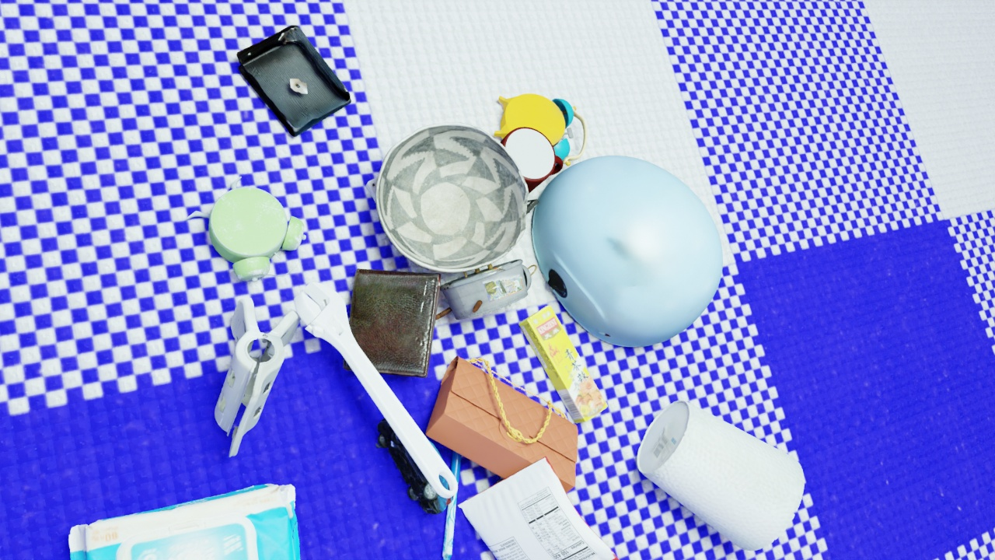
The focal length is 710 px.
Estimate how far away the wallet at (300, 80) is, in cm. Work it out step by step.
Opposite edges: (262, 40), (323, 119)
Real size across the view ≈ 11.9 cm
Size in the image = √((323 − 262)² + (119 − 40)²) = 100 px
Distance from the camera = focal length × real size / size in the image = 710 × 11.9 / 100 = 84.5 cm
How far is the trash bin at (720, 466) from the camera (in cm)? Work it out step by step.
Opposite edges: (642, 438), (795, 515)
Real size across the view ≈ 21.3 cm
Size in the image = √((795 − 642)² + (515 − 438)²) = 171 px
Distance from the camera = focal length × real size / size in the image = 710 × 21.3 / 171 = 88.4 cm
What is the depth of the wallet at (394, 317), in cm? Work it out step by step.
Opposite edges: (394, 271), (394, 375)
Real size across the view ≈ 11.7 cm
Size in the image = 375 − 271 = 104 px
Distance from the camera = focal length × real size / size in the image = 710 × 11.7 / 104 = 79.9 cm
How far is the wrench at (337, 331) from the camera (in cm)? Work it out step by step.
Opposite edges: (299, 288), (458, 489)
Real size across the view ≈ 27.1 cm
Size in the image = √((458 − 299)² + (489 − 288)²) = 256 px
Distance from the camera = focal length × real size / size in the image = 710 × 27.1 / 256 = 75.2 cm
